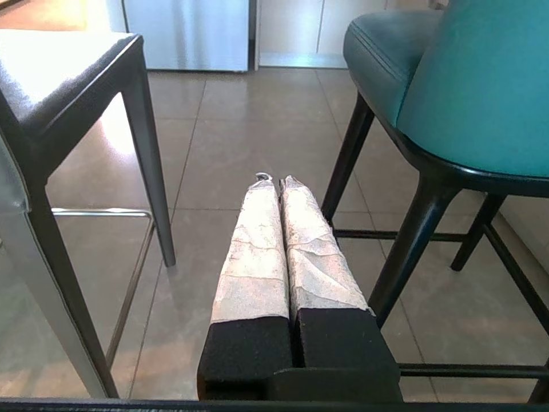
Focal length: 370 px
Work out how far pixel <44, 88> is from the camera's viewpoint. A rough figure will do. Roughly 16 inches
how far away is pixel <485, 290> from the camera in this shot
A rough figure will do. Roughly 38 inches
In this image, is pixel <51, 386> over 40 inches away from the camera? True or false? False
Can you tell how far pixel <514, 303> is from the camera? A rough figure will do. Roughly 37 inches
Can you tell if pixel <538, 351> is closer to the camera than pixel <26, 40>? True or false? False
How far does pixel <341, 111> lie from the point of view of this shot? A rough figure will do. Roughly 68 inches
